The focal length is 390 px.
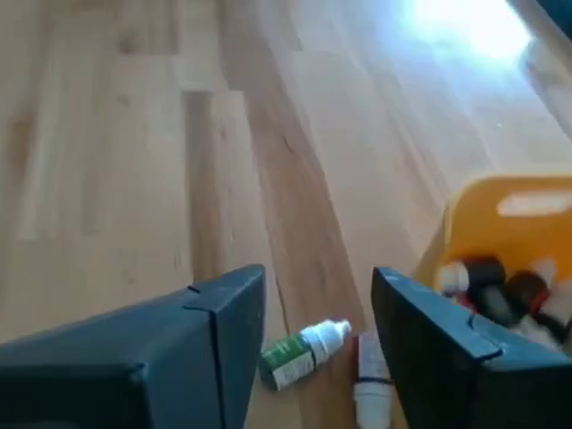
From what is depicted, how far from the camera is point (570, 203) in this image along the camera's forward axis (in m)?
0.187

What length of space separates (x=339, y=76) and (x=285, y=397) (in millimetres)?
238

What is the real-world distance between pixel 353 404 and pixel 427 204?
5.32 inches

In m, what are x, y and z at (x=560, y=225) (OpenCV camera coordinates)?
(0.143, 0.006, 0.200)

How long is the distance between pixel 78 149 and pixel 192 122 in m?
0.072

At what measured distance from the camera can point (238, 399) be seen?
2.99 inches

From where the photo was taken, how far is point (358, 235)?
23.1 centimetres

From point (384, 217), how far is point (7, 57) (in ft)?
0.898

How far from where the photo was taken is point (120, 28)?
0.973ft

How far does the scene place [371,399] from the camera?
0.166 metres

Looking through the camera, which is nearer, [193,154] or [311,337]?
[311,337]

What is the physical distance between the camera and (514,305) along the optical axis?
0.206 meters

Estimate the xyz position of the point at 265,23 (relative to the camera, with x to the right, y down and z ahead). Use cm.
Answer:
(-1.8, -16.4, 33.1)

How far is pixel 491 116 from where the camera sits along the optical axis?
0.315 m

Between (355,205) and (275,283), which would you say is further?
(355,205)

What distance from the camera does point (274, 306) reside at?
19.9 cm

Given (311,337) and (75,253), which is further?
(75,253)
